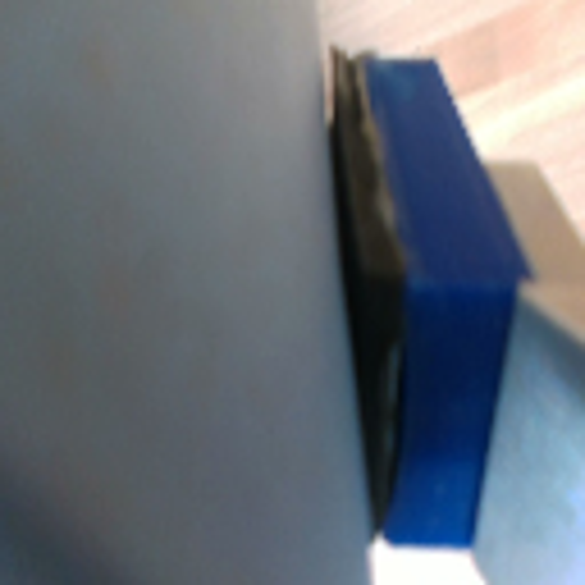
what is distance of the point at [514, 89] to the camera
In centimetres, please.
40 cm.

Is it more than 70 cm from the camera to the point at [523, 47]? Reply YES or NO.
NO.

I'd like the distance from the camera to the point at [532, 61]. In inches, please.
16 in.

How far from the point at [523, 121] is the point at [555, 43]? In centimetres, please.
4 cm.

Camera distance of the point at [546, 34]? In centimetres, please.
39 cm.

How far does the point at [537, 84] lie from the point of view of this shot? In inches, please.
16 in.

